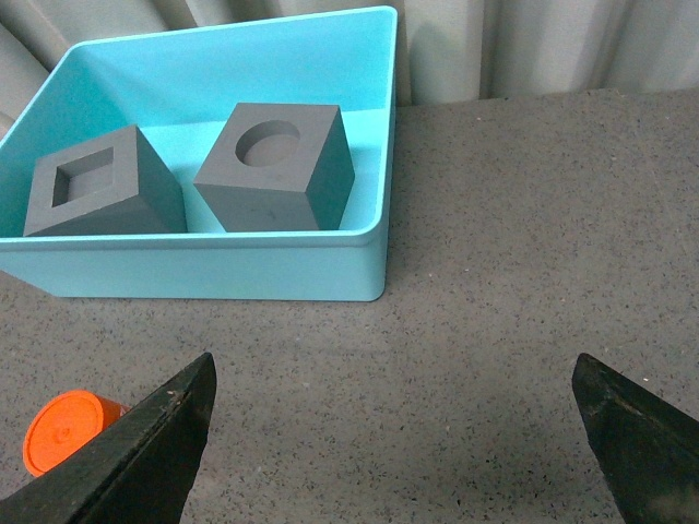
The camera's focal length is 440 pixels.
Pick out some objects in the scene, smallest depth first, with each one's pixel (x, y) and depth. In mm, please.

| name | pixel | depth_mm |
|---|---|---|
| gray block | [272, 167] | 308 |
| gray block | [115, 182] | 327 |
| white curtain | [450, 50] | 396 |
| light blue bin | [180, 86] | 444 |

